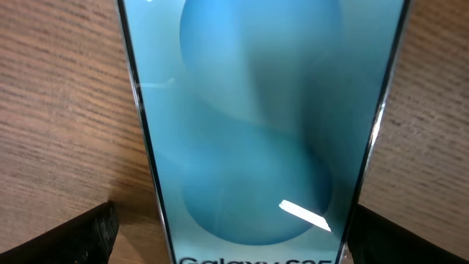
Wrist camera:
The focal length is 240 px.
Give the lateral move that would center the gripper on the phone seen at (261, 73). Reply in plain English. 0.3 in to the right to line up with the phone.
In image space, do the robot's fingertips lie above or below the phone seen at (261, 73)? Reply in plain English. The robot's fingertips appear below the phone seen at (261, 73) in the image.
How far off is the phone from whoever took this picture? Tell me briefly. Roughly 2.6 in from the viewpoint.
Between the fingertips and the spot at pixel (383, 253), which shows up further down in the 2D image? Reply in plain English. In the 2D image, the spot at pixel (383, 253) appears further down.
